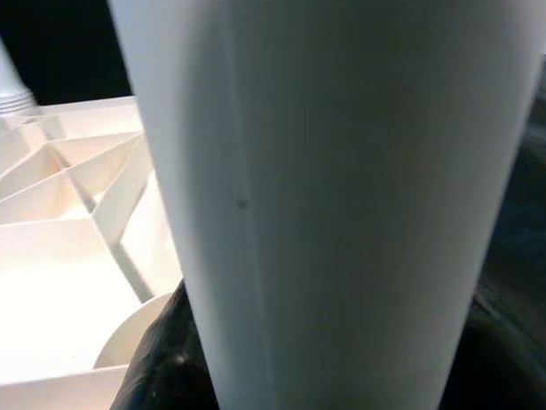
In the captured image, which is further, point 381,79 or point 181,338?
point 181,338

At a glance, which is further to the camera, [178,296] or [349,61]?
[178,296]

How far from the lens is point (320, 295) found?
0.174 ft

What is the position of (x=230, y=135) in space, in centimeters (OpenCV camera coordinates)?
(-0.5, -0.9, 4.5)

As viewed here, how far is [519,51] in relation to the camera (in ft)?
0.238

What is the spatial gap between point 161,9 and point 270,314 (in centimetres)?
4.4

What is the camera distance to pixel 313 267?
2.01 inches

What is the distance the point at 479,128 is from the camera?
0.213 feet

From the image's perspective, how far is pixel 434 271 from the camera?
0.191ft

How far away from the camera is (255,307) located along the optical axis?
56mm

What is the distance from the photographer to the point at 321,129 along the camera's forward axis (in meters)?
0.043

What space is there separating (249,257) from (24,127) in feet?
1.512

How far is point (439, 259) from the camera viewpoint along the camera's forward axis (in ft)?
0.192

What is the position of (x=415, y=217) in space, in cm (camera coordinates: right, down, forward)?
(2.1, 0.2, 5.2)

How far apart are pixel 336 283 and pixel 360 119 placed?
24 mm

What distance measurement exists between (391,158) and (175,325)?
1.84 inches

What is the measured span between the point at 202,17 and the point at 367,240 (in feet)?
0.115

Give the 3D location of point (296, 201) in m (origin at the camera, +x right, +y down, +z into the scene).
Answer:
(0.003, -0.001, 0.047)

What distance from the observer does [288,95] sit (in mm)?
42

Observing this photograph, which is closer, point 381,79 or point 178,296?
point 381,79
